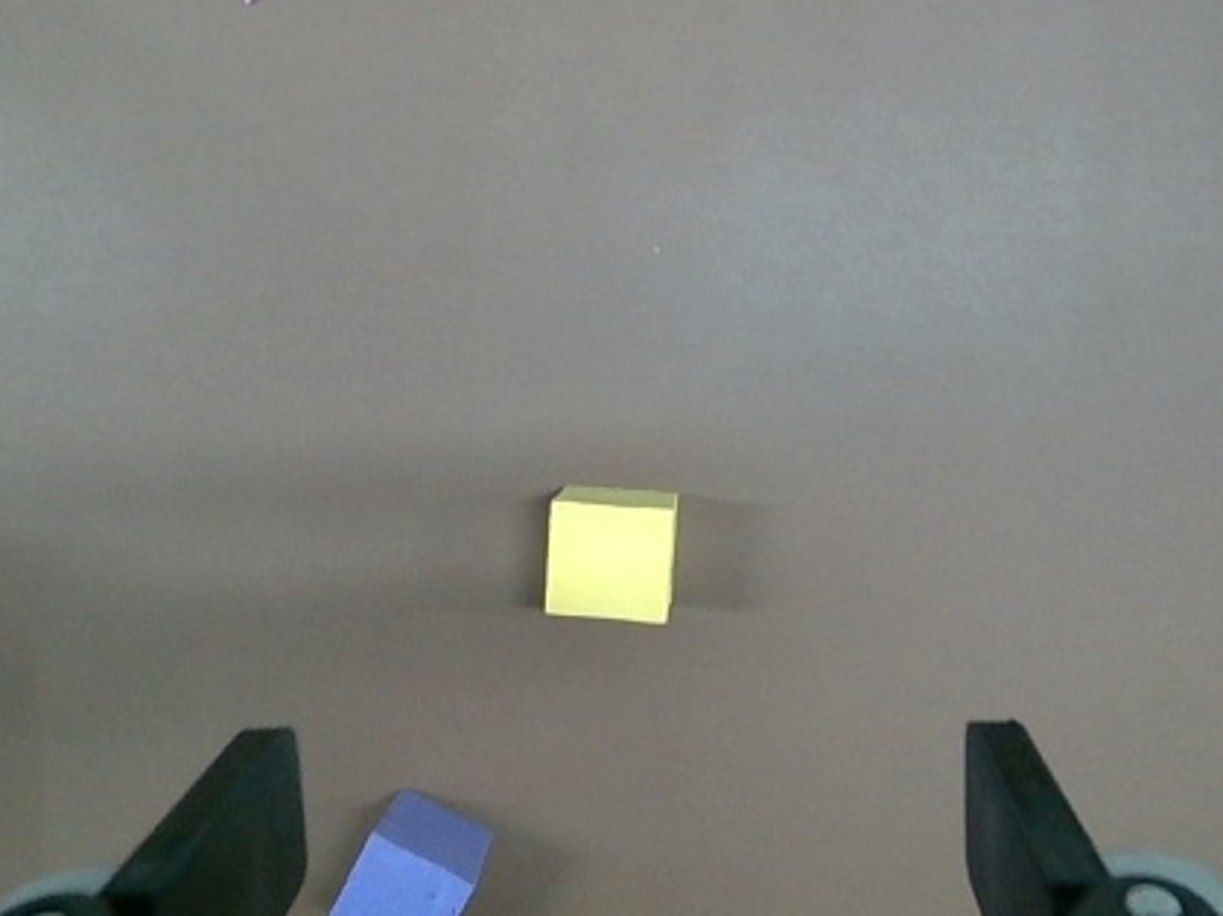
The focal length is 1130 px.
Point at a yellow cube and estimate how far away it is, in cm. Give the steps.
Pixel: (608, 535)
Edges: (606, 617), (615, 492)
Apparent size = √((615 - 606)² + (617 - 492)²) = 125 px
Actual size ≈ 6.4 cm
Distance = focal length · actual size / apparent size = 1130 · 6.4 / 125 = 57.9 cm
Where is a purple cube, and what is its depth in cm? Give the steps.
Pixel: (415, 876)
Edges: (361, 858), (462, 909)
Apparent size = √((462 - 361)² + (909 - 858)²) = 113 px
Actual size ≈ 5.9 cm
Distance = focal length · actual size / apparent size = 1130 · 5.9 / 113 = 59.0 cm
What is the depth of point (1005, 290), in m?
0.632
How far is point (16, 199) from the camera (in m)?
0.638
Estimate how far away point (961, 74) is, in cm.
63.1
